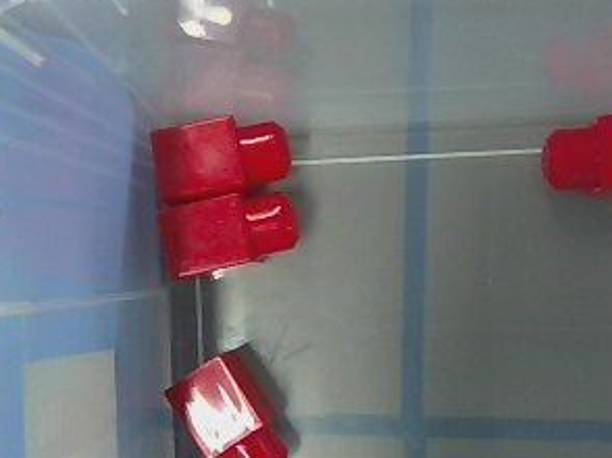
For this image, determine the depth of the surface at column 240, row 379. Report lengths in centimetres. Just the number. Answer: 41.3
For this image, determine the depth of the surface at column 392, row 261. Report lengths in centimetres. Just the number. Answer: 43.7
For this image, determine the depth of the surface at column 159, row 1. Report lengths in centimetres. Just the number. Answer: 29.1
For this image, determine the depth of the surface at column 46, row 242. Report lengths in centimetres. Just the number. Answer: 33.0
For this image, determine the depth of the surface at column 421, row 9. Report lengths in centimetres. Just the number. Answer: 30.0
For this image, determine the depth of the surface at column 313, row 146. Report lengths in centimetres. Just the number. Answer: 44.3
